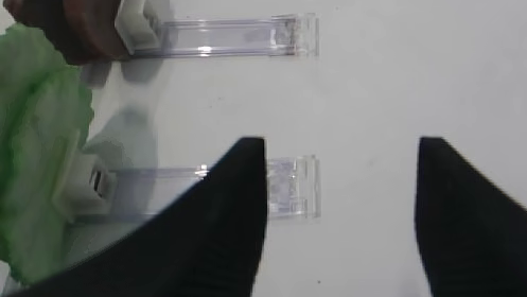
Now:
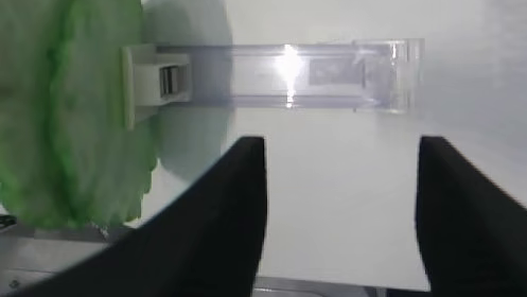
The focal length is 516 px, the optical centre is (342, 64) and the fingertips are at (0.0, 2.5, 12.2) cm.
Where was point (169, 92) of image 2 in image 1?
[94, 190]
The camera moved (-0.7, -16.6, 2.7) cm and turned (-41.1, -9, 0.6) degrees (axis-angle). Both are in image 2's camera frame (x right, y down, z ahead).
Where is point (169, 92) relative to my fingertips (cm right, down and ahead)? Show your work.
Match in image 1: (94, 190)
Lens distortion: small
With the camera's turn undone = (94, 190) rotated by (41.1, 9, -0.6) degrees = (172, -197)
Parallax in y = -197 - 92 = -289 px
Pixels from centre = -197 - 64 = -261 px
Depth = (focal length * move down - pixels from centre * move ahead) / parallax = (516 * (-16.6) - (-261) * 2.7) / (-289) = (-8565.6 - (-704.7)) / (-289) = -7860.9 / (-289) = 27.2 cm
Right of the camera = (x - centre x) * depth / focal length = (169 - 342) * 27.2 / 516 = -9.1 cm
Down from the camera = (y - centre y) * depth / focal length = (92 - 64) * 27.2 / 516 = 1.5 cm
From the fingertips = (right, down, depth) - fingertips = (-9.1, 1.5, 27.2) - (0.0, 2.5, 12.2) = (-9.1, -1.0, 15.0) cm
Would closing now pinch that exact spot? no
